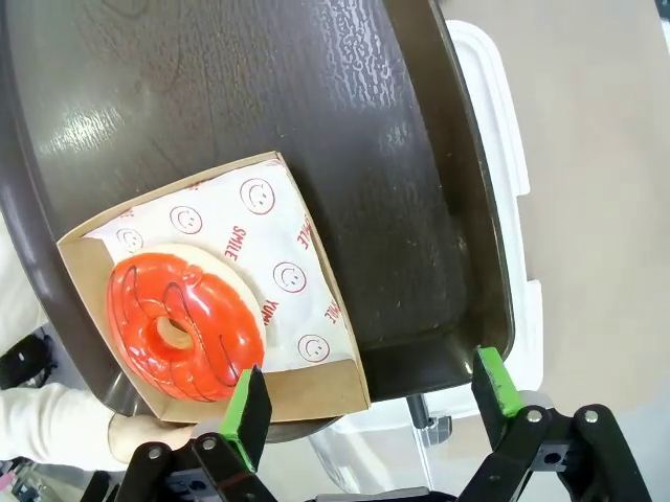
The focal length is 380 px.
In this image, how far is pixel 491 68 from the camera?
0.302 meters

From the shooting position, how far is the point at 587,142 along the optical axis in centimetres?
32.9

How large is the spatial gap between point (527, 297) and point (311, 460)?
1.467 ft

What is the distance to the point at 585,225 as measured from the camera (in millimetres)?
363

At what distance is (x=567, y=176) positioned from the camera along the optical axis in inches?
13.69

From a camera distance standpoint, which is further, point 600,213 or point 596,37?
point 600,213

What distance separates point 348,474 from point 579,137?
603 mm

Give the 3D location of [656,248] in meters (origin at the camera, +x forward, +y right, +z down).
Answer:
(0.354, 0.407, -0.011)

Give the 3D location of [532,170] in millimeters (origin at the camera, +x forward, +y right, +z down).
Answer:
(353, 207, -90)

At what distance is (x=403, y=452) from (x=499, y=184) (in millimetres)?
418

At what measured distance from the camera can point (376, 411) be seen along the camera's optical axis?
1.603 feet

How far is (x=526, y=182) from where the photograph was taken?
337mm

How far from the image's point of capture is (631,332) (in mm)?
402

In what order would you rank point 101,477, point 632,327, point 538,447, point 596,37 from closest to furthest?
point 538,447 < point 596,37 < point 632,327 < point 101,477

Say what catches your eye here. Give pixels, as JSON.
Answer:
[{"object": "red donut", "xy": [183, 327]}, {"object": "dark tray", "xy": [315, 126]}]

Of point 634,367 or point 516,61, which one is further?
point 634,367

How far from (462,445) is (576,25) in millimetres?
581

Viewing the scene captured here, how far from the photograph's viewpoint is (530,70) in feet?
1.031
